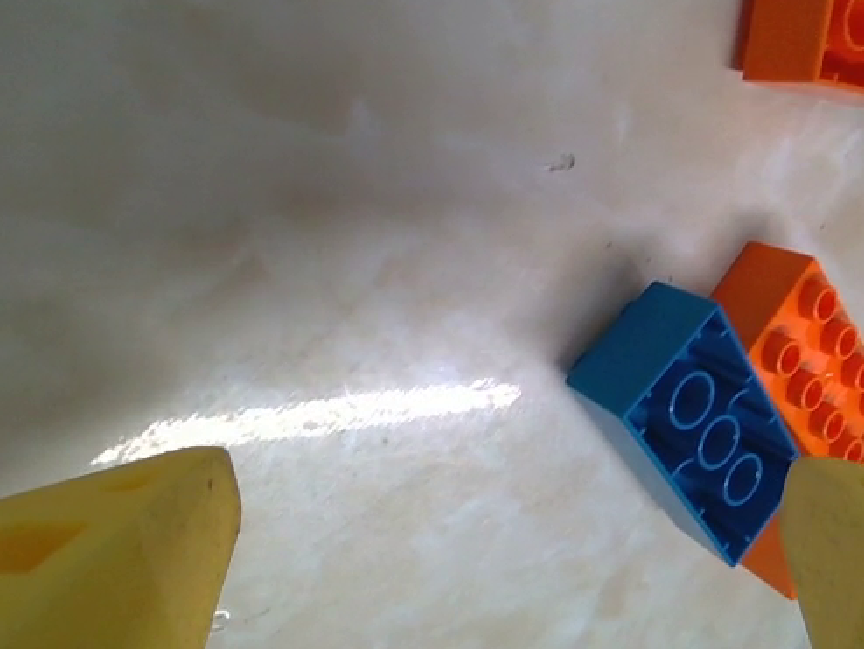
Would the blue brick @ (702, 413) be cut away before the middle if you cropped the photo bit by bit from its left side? no
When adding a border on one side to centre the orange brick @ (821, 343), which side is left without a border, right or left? left
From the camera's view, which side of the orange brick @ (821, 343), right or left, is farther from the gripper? right
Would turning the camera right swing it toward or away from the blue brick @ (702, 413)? toward
